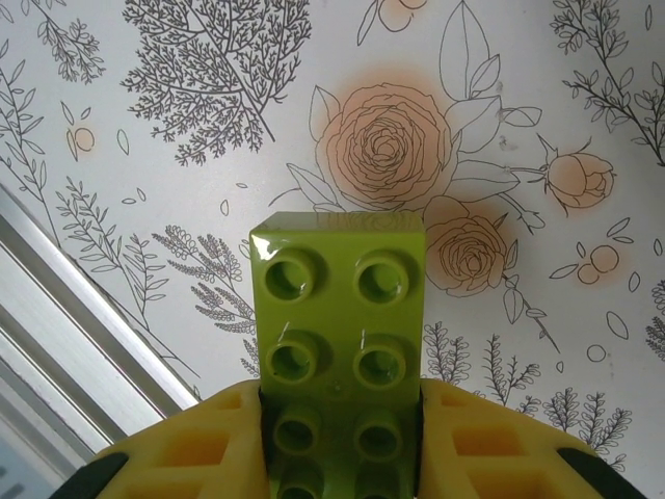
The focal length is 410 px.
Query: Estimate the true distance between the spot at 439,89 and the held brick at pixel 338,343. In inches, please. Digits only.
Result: 3.2
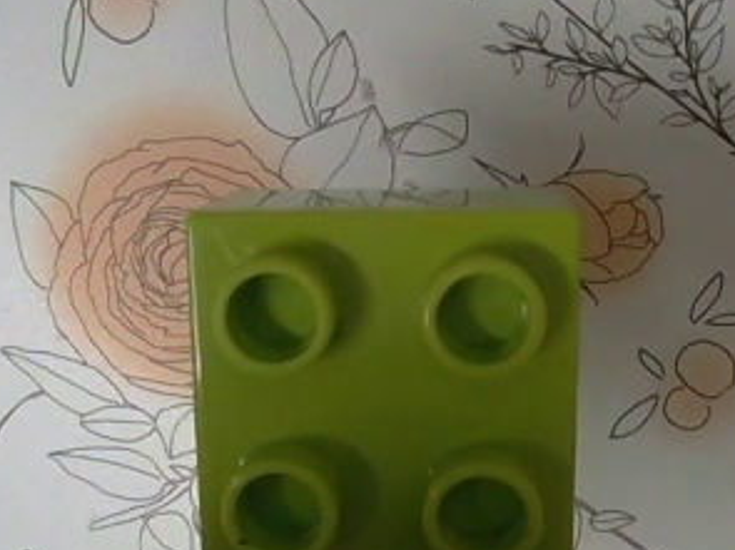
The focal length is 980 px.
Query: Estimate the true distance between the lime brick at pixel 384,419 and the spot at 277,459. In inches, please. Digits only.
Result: 0.4
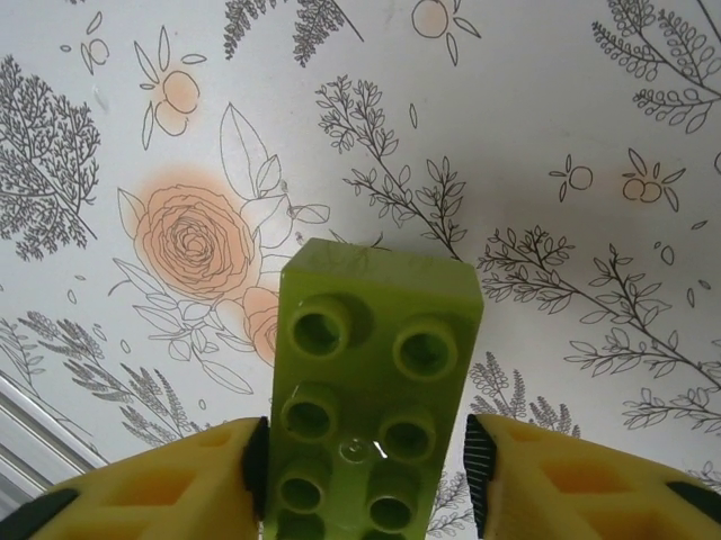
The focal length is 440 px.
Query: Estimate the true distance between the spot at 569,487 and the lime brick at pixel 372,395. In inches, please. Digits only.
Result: 1.4
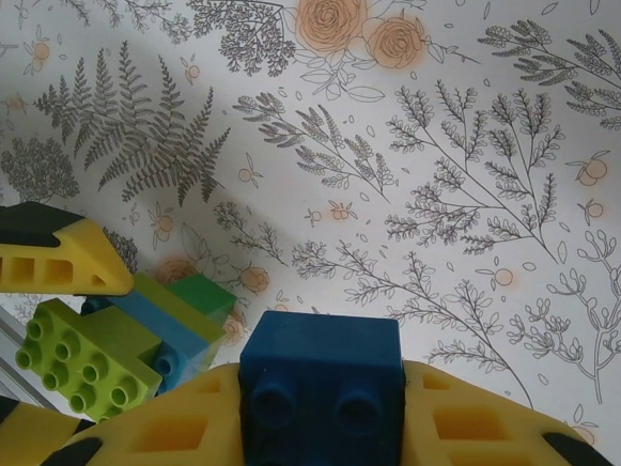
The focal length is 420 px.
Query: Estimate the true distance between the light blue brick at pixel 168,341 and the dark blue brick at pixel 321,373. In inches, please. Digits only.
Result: 5.5
